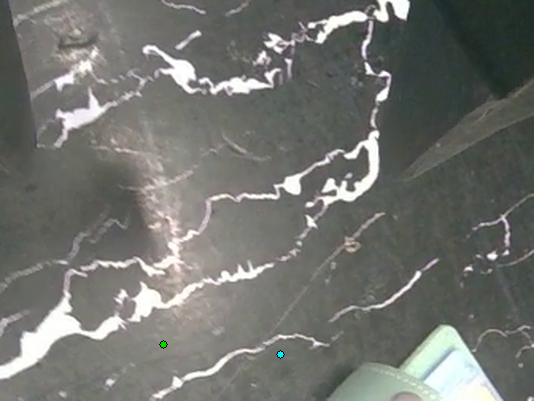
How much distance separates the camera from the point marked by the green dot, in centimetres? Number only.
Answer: 22.5
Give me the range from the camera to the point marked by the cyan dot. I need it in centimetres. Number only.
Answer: 24.3
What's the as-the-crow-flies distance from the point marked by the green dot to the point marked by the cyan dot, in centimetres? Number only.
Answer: 4.3
